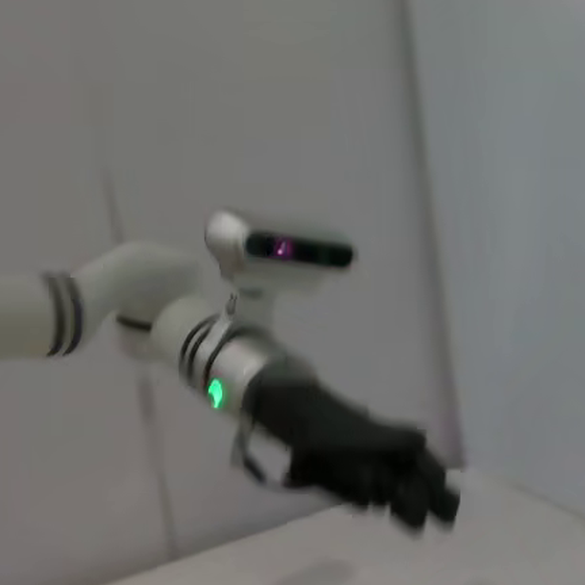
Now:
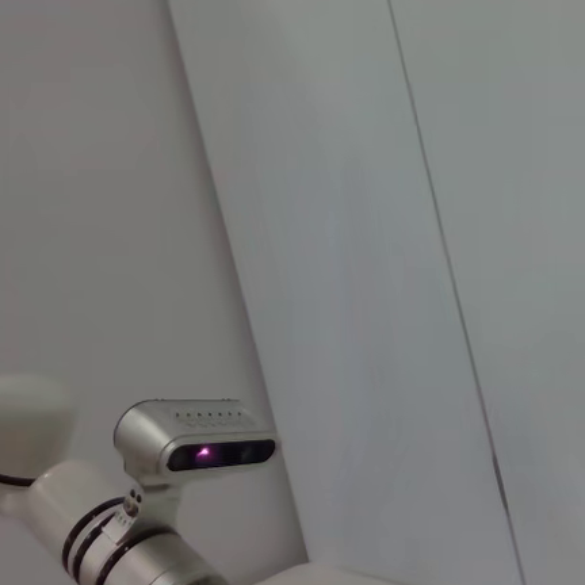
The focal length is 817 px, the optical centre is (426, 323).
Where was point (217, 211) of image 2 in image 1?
[416, 98]
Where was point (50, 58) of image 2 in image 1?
out of view
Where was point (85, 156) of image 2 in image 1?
[295, 32]
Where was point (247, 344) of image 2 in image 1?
[432, 240]
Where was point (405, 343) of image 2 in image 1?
out of view
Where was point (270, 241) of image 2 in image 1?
[470, 138]
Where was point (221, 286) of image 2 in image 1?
[413, 177]
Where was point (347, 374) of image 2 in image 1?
[537, 289]
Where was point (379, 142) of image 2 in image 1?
out of view
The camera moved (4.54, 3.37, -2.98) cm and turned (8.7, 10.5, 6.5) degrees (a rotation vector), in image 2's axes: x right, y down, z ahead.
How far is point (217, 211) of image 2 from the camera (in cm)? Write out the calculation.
In image 1: (416, 98)
Lens distortion: small
Without the rotation = (416, 98) rotated by (-8.7, -10.5, -6.5) degrees = (248, 235)
Shift in x = 248 - 217 = 31 px
Pixels from centre = 248 - 426 = -178 px
Depth = (focal length × move right - pixels from centre × move ahead) / shift = (817 × 4.54 - (-178) × (-2.98)) / 31 = (3709.18 - 530.44) / 31 = 3178.74 / 31 = 102.5 cm
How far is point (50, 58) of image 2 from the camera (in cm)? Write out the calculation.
In image 1: out of view, so can't triangulate
Depth by eye ≈ 91.3 cm
